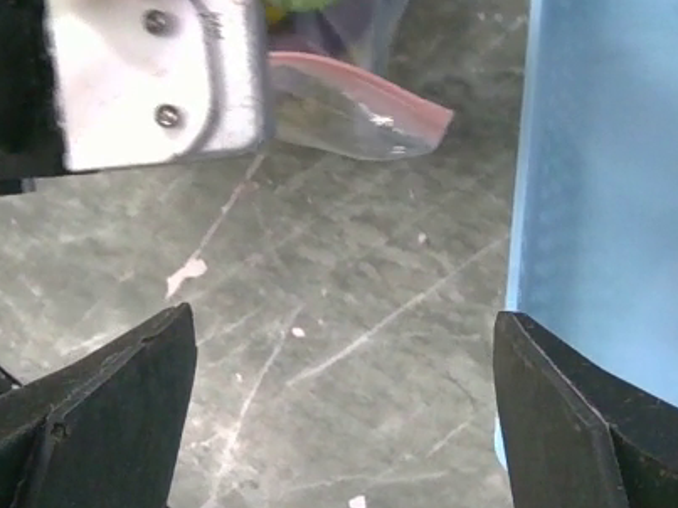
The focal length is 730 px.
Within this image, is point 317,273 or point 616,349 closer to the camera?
point 616,349

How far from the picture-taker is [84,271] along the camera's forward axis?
489 mm

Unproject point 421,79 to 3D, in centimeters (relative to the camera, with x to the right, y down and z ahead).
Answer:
(5.2, -10.9, 45.4)

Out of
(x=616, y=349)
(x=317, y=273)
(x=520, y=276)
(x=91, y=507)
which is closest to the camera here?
(x=91, y=507)

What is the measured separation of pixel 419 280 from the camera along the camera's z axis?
17.31 inches

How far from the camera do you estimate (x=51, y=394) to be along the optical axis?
0.324ft

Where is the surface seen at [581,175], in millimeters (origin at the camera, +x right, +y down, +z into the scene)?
(143, -46, 423)

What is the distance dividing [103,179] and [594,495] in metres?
0.458

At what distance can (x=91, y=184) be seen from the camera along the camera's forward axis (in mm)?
495

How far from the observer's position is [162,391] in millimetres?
129

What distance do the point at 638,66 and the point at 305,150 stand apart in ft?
0.686

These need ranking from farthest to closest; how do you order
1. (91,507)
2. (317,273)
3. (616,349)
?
(317,273), (616,349), (91,507)

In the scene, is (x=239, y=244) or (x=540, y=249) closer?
(x=540, y=249)

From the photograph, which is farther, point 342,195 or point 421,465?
point 342,195

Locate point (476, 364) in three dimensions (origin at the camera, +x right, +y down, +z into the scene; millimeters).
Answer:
(81, 64, 427)

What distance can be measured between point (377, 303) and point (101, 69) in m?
0.302

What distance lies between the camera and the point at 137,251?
0.483 meters

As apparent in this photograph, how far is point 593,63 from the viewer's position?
0.429 meters

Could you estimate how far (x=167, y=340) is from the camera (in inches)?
5.16

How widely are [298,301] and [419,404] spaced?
0.096m

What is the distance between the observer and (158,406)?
12.7 cm

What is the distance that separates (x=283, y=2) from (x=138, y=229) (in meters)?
0.218

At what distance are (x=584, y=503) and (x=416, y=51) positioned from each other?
40.4cm
